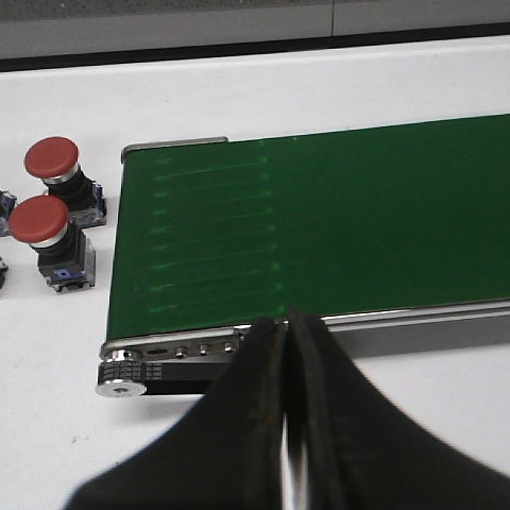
Question: With the picture turned half a revolution, where would the gripper lie relative to the red button at (x=52, y=156), left or right?
Answer: left

Question: In the camera's view, would moving the gripper a little to the left bring it sideways nearer to the red button at (x=52, y=156)?
Answer: yes

